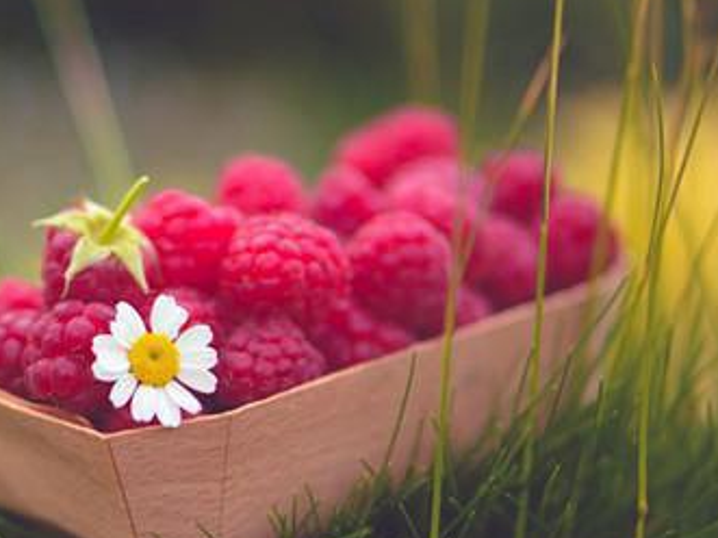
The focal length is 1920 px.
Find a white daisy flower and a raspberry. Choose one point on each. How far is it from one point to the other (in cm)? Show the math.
White daisy flower: pixel (155, 363), depth ≈ 30.8 cm
Raspberry: pixel (283, 267), depth ≈ 32.2 cm
Gap in the image plane ≈ 2.6 cm
Depth gap = 32.2 - 30.8 = 1.4 cm
Distance = √(gap in the image plane² + depth gap²) = √(2.6² + 1.4²) = 3.0 cm
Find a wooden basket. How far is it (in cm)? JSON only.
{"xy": [254, 445], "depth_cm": 31.1}
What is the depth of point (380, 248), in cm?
34.4
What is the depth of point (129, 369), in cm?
31.0
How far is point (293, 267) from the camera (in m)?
0.322
